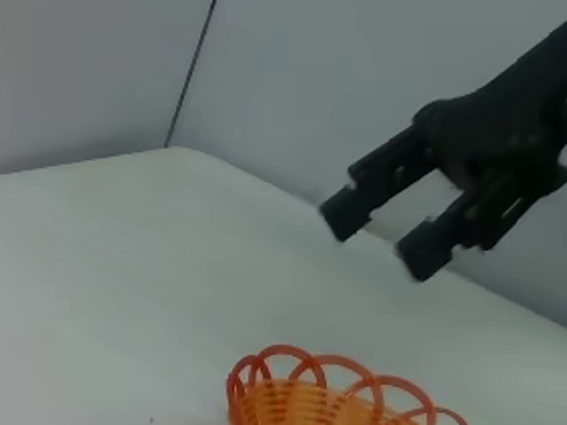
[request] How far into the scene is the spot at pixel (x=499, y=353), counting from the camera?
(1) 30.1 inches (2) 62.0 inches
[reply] (1) 30.1 inches
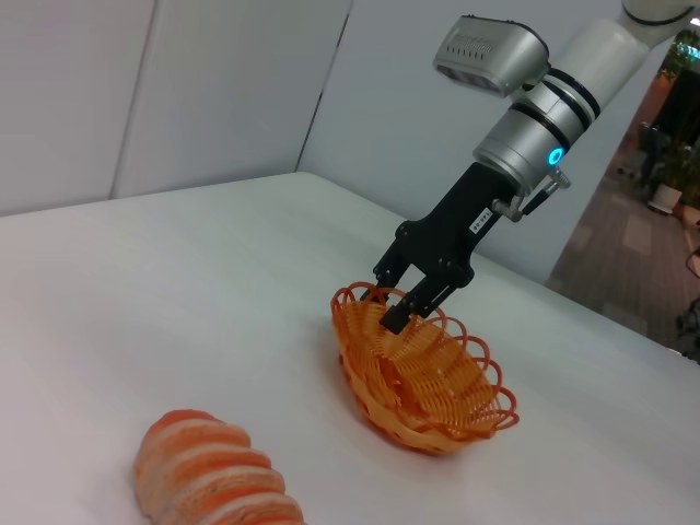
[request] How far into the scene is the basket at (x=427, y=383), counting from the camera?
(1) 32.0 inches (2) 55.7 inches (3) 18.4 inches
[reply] (3) 18.4 inches
